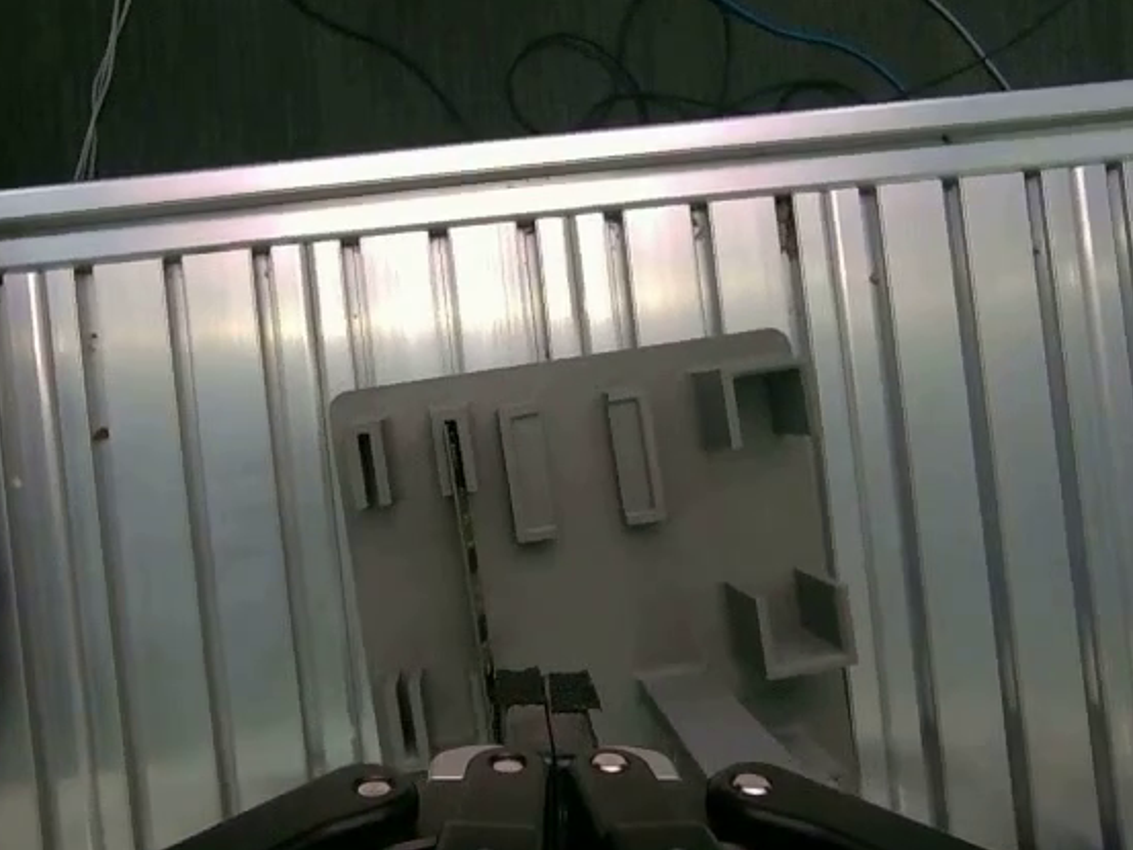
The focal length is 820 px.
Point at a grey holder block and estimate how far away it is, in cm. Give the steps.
Position in the image: (791, 631)
Edges: (731, 636), (848, 613)
Span in pixels = √((848 - 731)² + (636 - 613)²) = 119 px
Real span ≈ 4.9 cm
Depth = focal length · real span / span in pixels = 820 · 4.9 / 119 = 33.8 cm
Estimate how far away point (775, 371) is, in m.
0.337
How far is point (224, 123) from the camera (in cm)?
118.6
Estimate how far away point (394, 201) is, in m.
0.368
